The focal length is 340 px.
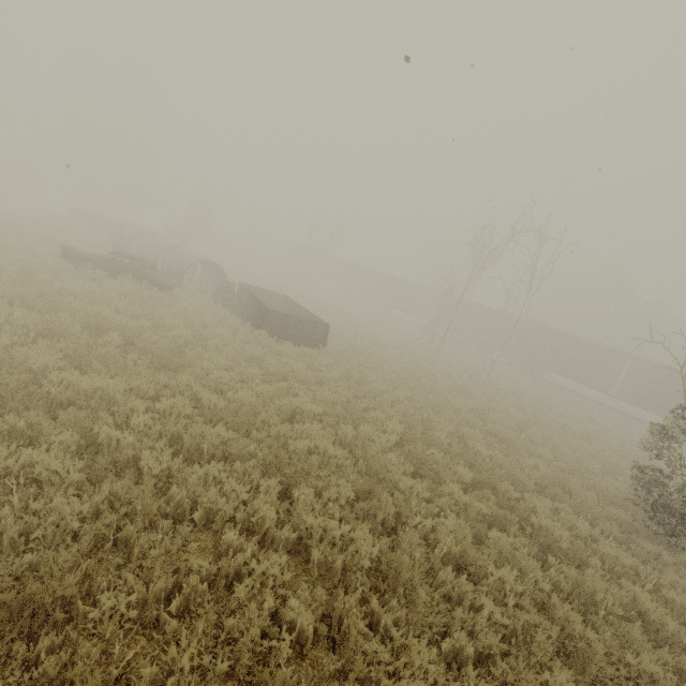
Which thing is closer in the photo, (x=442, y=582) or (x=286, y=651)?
(x=286, y=651)

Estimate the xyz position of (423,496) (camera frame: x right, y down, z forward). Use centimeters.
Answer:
(154, 293, 653)

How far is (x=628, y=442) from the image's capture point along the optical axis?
20.1m

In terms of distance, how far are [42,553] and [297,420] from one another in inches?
211

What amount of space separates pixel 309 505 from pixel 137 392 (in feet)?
13.6

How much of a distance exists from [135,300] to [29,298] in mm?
3776

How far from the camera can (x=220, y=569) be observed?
3.83 metres

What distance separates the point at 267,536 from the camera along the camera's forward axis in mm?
4664

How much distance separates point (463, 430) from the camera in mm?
10719

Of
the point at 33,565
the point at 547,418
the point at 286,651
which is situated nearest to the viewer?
the point at 286,651

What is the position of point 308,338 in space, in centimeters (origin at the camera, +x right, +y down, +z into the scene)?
(-152, -21, 1500)

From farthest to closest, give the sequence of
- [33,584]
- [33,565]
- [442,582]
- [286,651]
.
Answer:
[442,582] → [33,565] → [286,651] → [33,584]

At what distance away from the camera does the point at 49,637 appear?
9.12 ft

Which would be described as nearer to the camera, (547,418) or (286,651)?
(286,651)

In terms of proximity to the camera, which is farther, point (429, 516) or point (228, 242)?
point (228, 242)

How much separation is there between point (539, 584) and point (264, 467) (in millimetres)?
4718

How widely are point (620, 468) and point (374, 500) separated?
12.2 metres

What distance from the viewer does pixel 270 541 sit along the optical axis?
4.66m

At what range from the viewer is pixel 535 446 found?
1177 cm

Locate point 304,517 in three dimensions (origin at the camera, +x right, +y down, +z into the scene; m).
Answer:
(-0.53, 2.44, 4.80)
